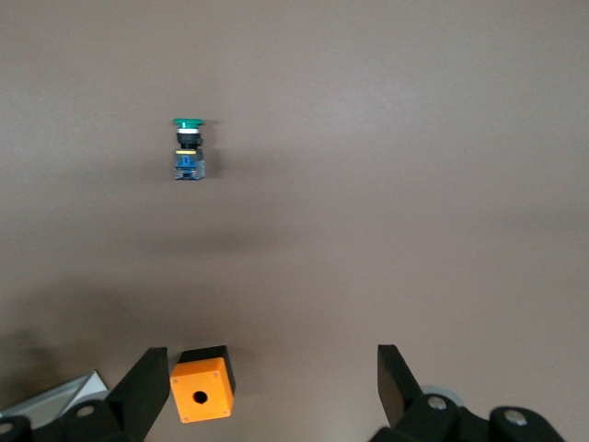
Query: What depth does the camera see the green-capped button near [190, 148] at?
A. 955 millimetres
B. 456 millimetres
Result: B. 456 millimetres
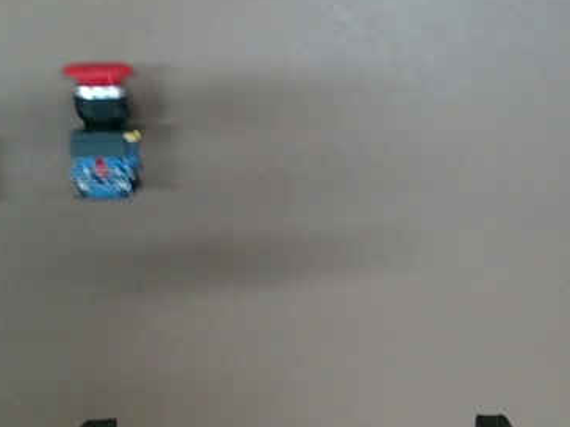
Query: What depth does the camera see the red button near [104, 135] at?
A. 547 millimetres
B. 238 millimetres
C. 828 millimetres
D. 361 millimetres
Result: D. 361 millimetres
